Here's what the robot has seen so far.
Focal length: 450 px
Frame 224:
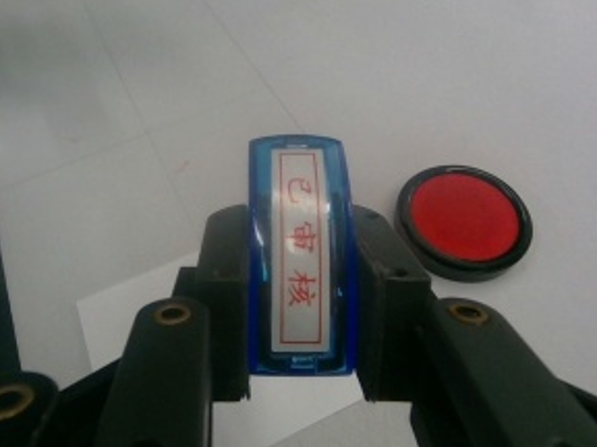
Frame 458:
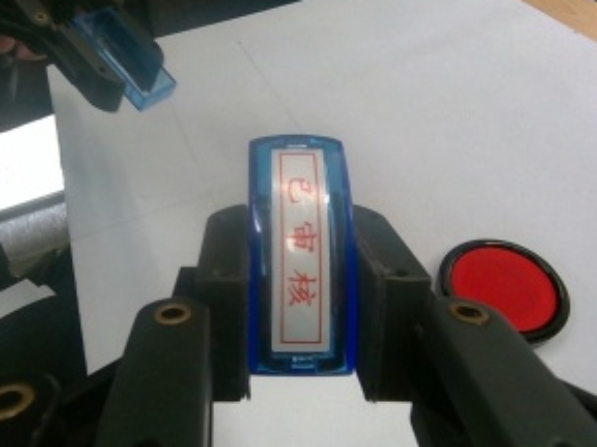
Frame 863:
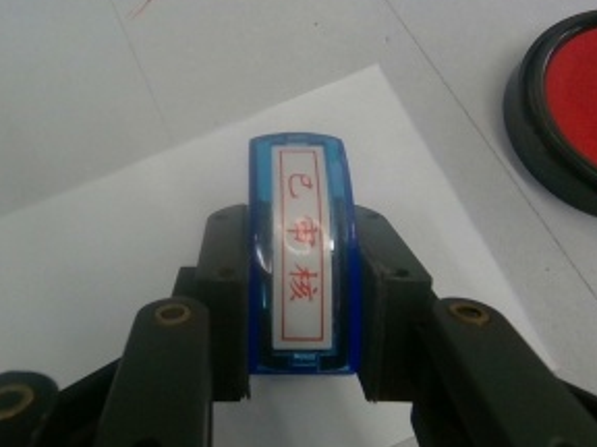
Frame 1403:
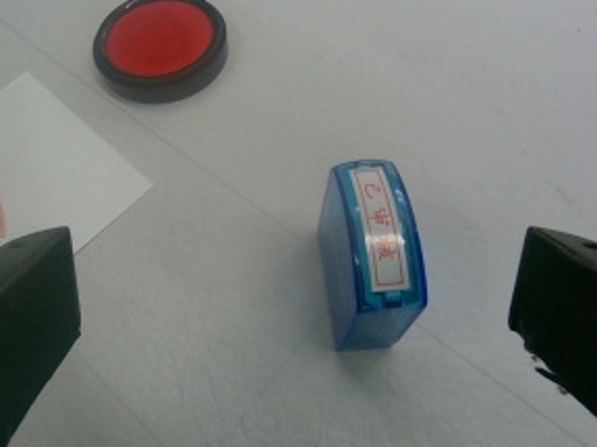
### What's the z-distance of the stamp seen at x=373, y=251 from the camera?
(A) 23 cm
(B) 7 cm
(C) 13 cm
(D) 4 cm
(C) 13 cm

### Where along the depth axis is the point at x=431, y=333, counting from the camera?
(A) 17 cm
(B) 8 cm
(A) 17 cm

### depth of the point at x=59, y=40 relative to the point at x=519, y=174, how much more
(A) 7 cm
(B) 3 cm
(B) 3 cm

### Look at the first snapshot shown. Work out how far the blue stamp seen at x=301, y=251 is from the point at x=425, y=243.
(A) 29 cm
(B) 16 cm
(B) 16 cm

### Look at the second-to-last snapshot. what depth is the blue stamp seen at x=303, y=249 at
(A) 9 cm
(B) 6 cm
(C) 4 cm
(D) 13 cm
(A) 9 cm

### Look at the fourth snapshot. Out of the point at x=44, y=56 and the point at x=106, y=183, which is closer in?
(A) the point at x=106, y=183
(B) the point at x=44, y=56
(A) the point at x=106, y=183

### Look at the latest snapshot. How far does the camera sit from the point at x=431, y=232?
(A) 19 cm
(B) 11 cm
(A) 19 cm

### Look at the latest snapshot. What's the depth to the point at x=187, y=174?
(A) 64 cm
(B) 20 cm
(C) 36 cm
(B) 20 cm

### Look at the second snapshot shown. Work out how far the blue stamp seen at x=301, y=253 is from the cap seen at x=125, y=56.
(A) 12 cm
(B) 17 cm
(B) 17 cm

